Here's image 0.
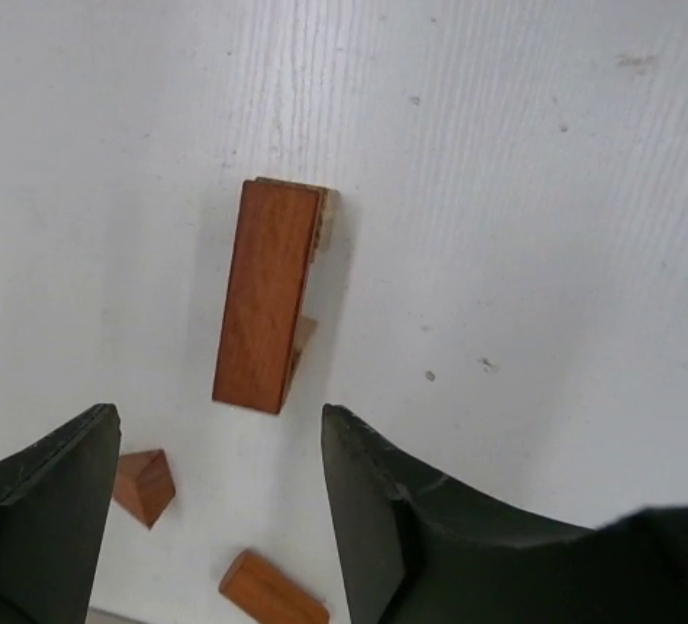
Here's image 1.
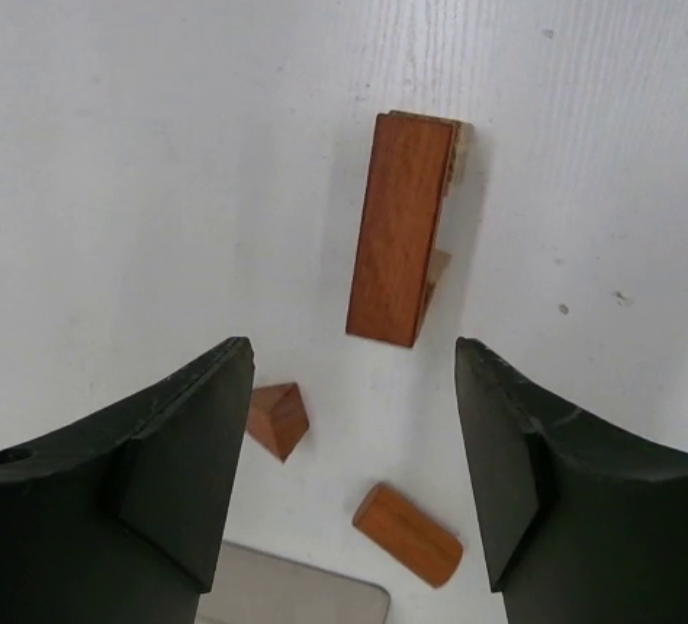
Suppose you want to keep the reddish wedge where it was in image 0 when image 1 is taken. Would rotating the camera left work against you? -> yes
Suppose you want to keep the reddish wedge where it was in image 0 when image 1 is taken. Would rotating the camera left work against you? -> yes
